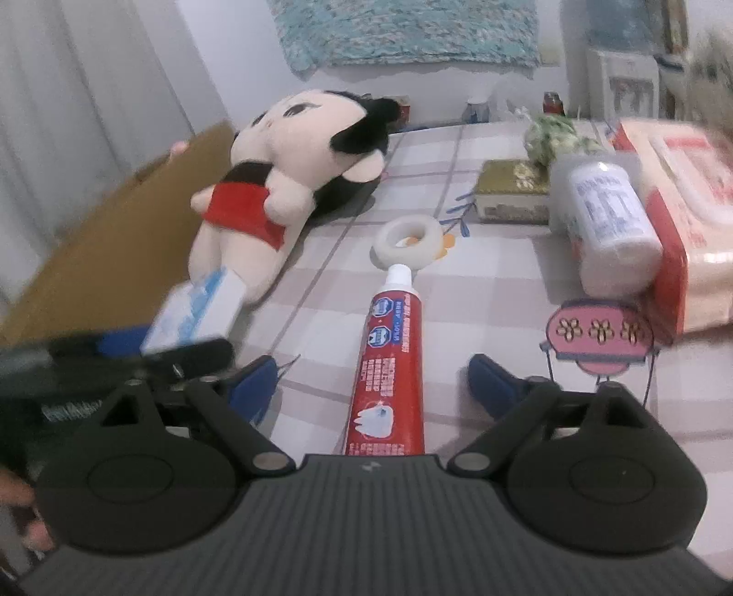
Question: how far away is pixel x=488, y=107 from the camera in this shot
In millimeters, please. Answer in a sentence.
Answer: Looking through the camera, pixel x=488, y=107 is about 1336mm away.

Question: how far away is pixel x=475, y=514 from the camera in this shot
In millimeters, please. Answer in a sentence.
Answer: Looking through the camera, pixel x=475, y=514 is about 46mm away.

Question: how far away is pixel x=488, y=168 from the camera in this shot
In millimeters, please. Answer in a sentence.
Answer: Looking through the camera, pixel x=488, y=168 is about 234mm away.

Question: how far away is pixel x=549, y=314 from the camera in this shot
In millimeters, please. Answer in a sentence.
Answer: Looking through the camera, pixel x=549, y=314 is about 171mm away.

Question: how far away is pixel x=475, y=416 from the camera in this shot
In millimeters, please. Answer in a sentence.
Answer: Looking through the camera, pixel x=475, y=416 is about 148mm away.

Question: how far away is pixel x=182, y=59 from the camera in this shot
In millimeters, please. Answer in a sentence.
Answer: Looking through the camera, pixel x=182, y=59 is about 1110mm away.

